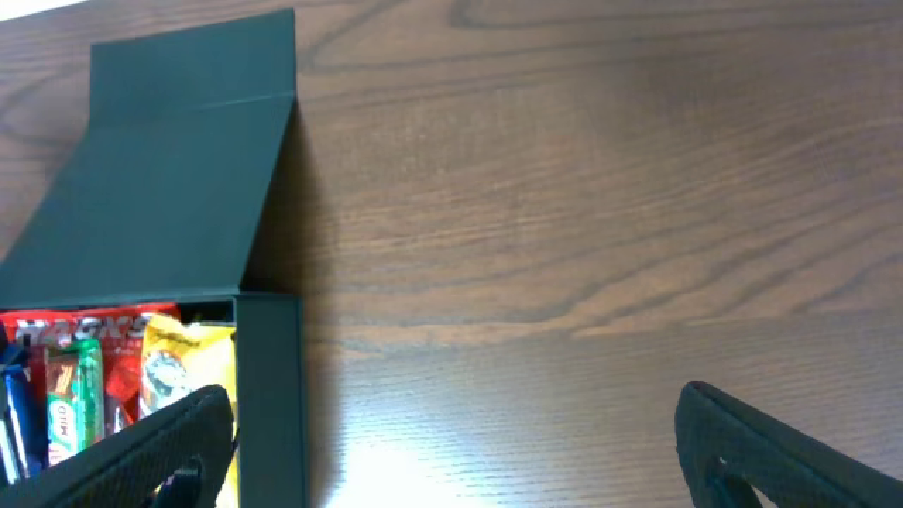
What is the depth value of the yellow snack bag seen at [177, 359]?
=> It's 11.3 inches away.
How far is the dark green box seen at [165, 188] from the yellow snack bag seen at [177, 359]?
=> 5.1 inches
